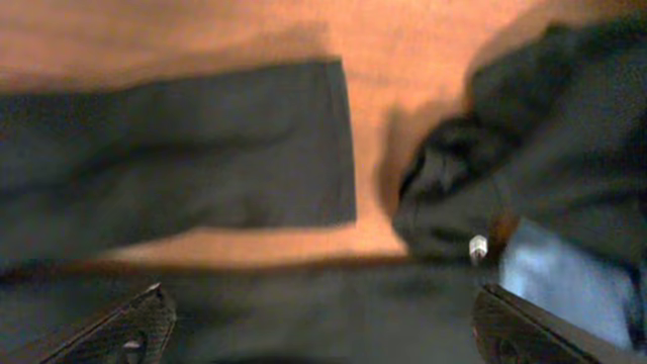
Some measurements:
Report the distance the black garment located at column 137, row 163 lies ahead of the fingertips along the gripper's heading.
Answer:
About 20.2 centimetres
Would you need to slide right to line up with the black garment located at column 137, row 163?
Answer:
No
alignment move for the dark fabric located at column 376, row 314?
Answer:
Right 4.8 centimetres, down 15.2 centimetres
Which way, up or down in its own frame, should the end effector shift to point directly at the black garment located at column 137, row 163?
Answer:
Down
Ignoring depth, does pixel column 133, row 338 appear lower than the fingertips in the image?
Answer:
Yes
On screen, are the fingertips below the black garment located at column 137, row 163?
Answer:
Yes
